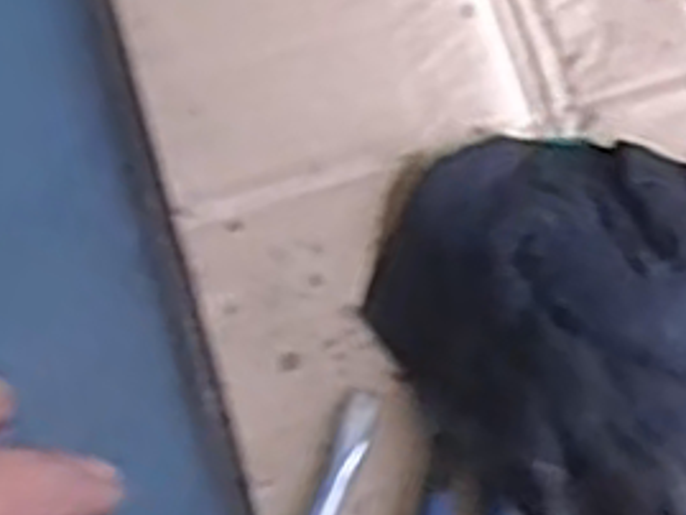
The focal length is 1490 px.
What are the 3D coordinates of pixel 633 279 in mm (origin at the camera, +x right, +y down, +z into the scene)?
(122, 9, 623)

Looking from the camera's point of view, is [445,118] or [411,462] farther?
[445,118]

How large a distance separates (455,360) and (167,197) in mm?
156

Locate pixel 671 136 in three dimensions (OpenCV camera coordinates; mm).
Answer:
(150, -55, 674)

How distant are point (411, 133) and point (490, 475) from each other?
169 millimetres

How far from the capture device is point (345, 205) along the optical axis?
66.6cm

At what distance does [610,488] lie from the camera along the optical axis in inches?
23.03

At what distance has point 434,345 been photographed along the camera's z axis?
2.049 feet

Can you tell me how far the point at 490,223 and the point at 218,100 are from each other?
0.14 metres

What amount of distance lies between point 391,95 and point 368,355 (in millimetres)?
126

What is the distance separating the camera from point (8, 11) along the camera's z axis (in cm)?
71.5

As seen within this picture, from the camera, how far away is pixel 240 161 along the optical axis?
2.221ft

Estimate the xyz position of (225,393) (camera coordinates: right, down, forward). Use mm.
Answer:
(-50, 59, 646)

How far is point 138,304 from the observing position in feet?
2.17

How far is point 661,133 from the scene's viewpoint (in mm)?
676

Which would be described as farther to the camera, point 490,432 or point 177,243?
point 177,243

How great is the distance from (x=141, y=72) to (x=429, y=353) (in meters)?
0.19

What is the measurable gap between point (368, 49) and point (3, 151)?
172 millimetres

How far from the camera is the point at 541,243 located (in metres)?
0.63

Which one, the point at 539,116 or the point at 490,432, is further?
the point at 539,116

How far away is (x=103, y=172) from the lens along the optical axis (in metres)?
0.69
